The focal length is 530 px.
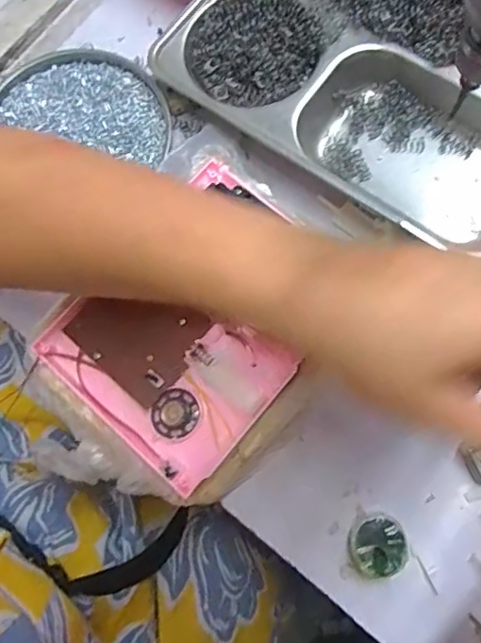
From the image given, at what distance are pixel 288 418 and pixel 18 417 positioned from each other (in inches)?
8.33

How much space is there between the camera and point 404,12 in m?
0.335

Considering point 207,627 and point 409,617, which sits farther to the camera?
point 207,627

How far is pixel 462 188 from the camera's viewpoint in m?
0.345

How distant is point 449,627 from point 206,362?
211 millimetres

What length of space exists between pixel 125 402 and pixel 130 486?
4.8cm

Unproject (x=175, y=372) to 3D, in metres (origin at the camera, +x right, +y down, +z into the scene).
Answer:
(-0.037, 0.029, 0.339)

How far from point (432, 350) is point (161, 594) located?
29.7 cm

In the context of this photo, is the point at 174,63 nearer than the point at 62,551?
Yes

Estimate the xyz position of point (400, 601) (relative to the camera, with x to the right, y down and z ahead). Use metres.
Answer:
(0.098, 0.165, 0.333)

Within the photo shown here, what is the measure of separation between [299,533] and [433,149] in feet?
0.882

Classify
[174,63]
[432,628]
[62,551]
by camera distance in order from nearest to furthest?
1. [432,628]
2. [174,63]
3. [62,551]

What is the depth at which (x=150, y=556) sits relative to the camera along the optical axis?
38.6 cm

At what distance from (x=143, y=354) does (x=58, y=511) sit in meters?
0.143

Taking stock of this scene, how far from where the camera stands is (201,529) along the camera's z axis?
1.390 ft

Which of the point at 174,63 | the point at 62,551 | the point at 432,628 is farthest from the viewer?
the point at 62,551

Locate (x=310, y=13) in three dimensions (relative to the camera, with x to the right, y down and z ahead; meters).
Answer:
(0.049, -0.215, 0.346)

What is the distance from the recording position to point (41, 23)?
1.373 feet

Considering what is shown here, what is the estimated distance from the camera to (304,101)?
0.340m

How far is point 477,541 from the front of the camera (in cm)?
33.2

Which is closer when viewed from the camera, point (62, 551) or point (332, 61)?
point (332, 61)

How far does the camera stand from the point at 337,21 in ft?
1.121

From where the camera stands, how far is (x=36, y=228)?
22.7 centimetres
